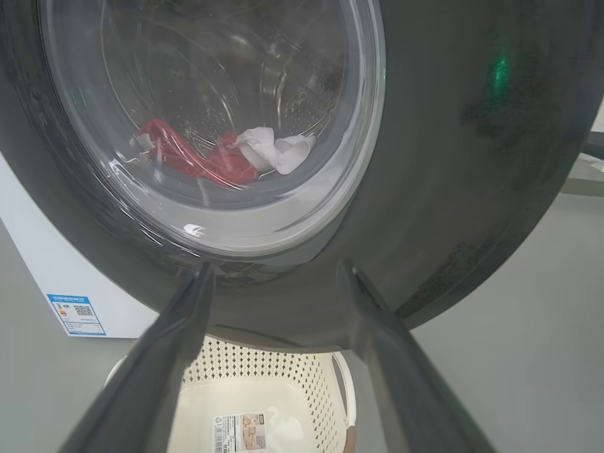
Input: How far back from the lens is the spot at <246, 125>?
Output: 16.3 inches
Input: how far the spot at <10, 178> from the spot at <12, 150>
Output: 3.0 inches
Input: how far between the spot at <246, 125> and the spot at <550, 267>
Output: 38.2 inches
Input: How far away from the viewer does the spot at <12, 150> sit?
Output: 11.2 inches
